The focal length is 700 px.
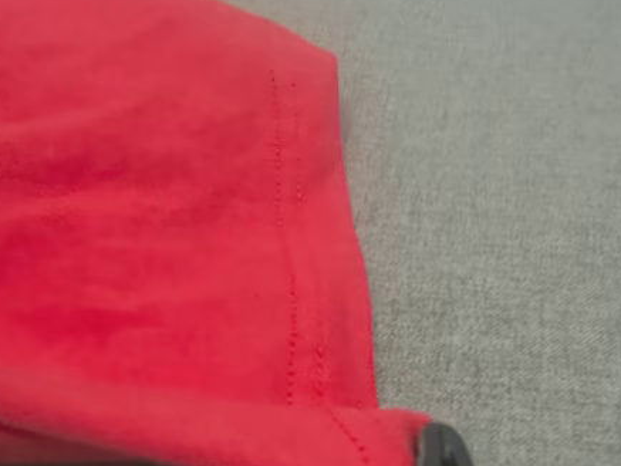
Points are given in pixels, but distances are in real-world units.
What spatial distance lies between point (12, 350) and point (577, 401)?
0.350ft

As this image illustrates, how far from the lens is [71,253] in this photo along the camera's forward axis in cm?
15.2

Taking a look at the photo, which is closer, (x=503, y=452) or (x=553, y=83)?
(x=503, y=452)

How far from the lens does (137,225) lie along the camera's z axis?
0.157 meters

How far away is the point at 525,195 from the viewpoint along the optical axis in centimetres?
17.1

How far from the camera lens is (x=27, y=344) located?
13.8 cm

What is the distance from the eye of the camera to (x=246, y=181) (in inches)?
6.62

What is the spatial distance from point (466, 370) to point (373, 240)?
4.2 centimetres

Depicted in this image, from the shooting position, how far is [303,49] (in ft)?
0.665

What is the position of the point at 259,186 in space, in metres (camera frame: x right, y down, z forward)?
(-0.011, -0.010, 0.167)

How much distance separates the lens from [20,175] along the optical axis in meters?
0.164

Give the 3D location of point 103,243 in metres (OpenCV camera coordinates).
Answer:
(-0.042, 0.003, 0.153)

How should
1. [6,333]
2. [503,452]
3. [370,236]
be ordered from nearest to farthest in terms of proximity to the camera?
[503,452] → [6,333] → [370,236]

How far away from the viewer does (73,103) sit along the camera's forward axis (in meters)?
0.178

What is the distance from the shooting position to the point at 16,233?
15.5 centimetres

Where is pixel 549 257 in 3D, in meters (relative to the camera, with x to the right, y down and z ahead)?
(0.053, 0.005, 0.154)

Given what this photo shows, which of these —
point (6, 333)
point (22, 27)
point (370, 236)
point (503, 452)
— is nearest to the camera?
point (503, 452)

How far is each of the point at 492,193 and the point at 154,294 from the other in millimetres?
83

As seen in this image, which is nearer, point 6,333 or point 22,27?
point 6,333

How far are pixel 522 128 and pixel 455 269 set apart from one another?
0.058 meters

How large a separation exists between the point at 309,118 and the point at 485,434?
0.093 meters

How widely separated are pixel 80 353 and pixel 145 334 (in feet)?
0.040

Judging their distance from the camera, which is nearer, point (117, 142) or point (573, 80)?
point (117, 142)
